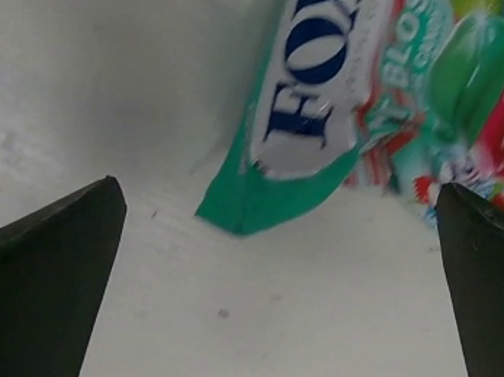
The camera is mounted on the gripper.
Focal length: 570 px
Do we move right or left to line up with the packet near (458, 44)? Answer: right
What's the forward offset of the packet near (458, 44) from the fingertips along the tool axis? Measure in millimetres. Answer: about 53 mm
